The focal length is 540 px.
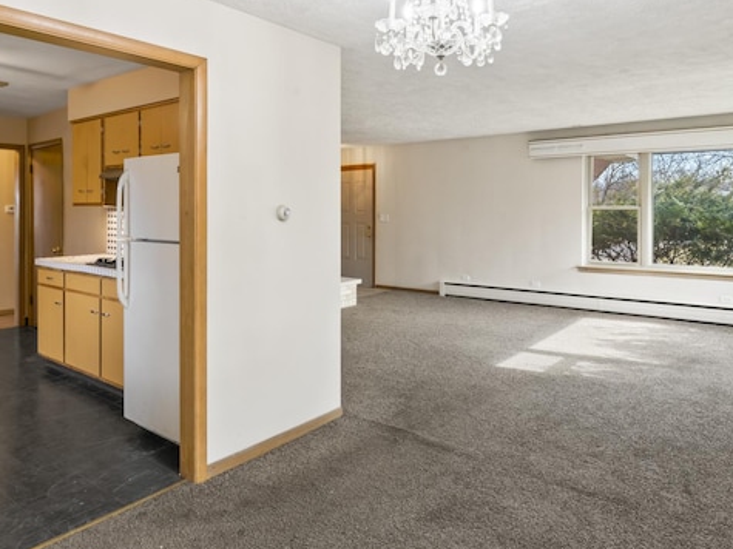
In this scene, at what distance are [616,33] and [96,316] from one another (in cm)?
391

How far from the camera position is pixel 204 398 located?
2.66 metres

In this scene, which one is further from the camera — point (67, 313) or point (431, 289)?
point (431, 289)

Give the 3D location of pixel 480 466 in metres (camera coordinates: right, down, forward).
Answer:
(0.58, 0.97, 2.76)

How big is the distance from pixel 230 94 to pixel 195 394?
1464 mm

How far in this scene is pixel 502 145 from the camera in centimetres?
766

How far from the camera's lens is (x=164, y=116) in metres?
3.87

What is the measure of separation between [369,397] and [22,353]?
11.0 ft

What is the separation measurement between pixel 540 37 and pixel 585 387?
8.05 ft

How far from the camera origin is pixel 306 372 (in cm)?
321

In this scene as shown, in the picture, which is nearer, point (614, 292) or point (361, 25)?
point (361, 25)

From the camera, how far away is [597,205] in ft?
23.4

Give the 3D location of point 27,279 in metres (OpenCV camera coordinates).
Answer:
(-3.82, 0.06, 6.17)

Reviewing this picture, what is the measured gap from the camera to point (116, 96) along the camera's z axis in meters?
4.21

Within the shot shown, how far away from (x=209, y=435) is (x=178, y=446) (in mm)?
497

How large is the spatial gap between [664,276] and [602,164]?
5.36 feet

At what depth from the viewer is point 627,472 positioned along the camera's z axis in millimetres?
2684

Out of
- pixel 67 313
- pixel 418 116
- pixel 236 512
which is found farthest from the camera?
pixel 418 116

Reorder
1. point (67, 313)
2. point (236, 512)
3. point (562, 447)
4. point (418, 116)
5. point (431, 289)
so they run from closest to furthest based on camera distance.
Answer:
1. point (236, 512)
2. point (562, 447)
3. point (67, 313)
4. point (418, 116)
5. point (431, 289)

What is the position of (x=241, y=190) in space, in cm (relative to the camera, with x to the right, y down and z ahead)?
(-63, -43, 276)

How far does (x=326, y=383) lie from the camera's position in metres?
3.36

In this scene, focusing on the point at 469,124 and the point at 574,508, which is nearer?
the point at 574,508

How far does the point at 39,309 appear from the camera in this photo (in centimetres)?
466
